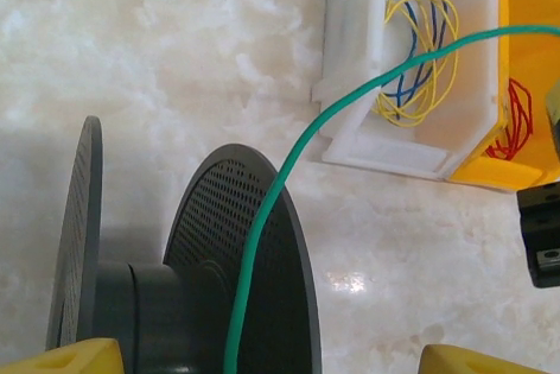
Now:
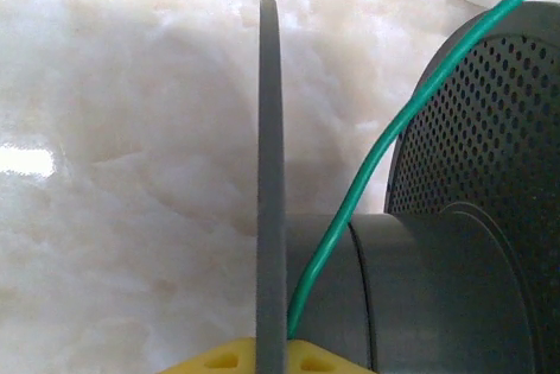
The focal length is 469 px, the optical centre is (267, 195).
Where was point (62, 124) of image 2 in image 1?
[24, 250]
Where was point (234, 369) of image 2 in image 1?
on the gripper
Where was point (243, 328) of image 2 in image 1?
out of view
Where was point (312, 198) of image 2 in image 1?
hidden
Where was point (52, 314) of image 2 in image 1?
out of view
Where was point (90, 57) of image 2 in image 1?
[45, 200]
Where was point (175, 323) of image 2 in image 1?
out of view
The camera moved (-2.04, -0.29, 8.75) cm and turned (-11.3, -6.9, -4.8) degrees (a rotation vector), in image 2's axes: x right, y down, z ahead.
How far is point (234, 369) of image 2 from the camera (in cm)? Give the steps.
Match in image 1: it moves with the camera, so can't triangulate
Depth ≈ 7.8 cm
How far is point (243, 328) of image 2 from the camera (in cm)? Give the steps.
Match in image 1: out of view, so can't triangulate
Depth ≈ 24.8 cm
